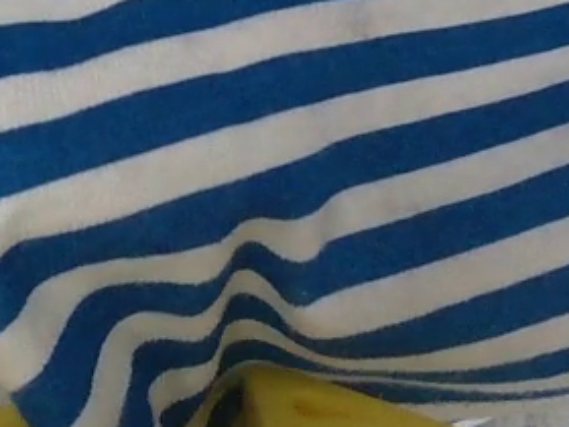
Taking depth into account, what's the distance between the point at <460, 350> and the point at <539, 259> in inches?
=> 0.6 in
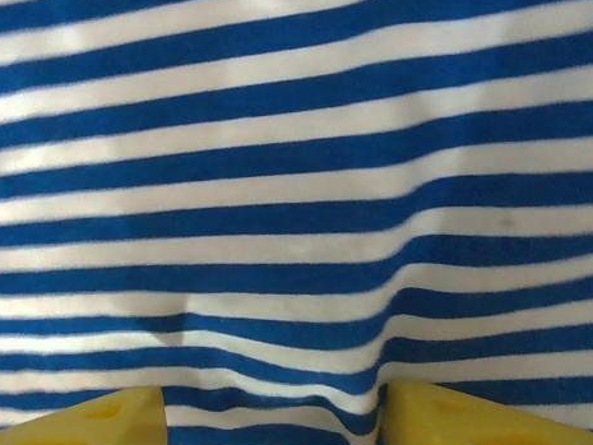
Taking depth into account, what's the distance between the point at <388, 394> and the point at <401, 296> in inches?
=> 0.8 in
